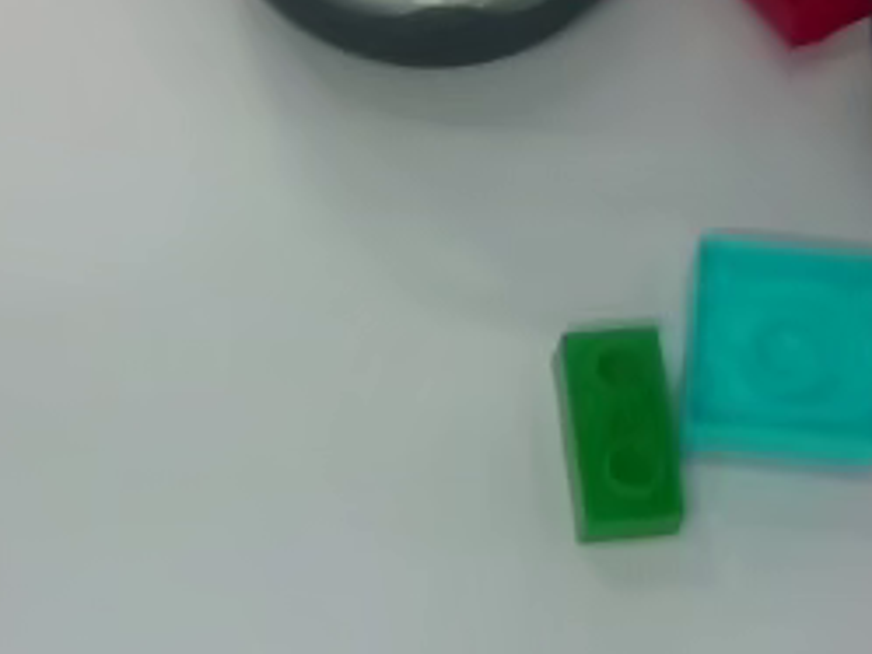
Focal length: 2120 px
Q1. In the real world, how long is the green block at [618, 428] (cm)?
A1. Roughly 3.4 cm at its longest.

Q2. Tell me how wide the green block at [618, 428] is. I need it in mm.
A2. Something like 17 mm.

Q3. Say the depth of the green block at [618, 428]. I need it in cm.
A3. Its depth is about 33.5 cm.

